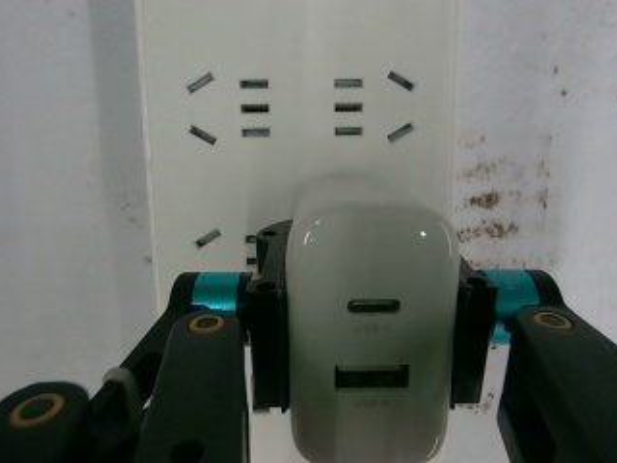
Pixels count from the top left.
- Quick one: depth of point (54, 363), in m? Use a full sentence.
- From where the picture was taken, point (54, 363) is about 0.152 m away.
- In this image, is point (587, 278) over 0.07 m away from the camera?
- yes
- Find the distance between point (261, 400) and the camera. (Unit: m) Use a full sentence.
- The camera is separated from point (261, 400) by 0.082 m.
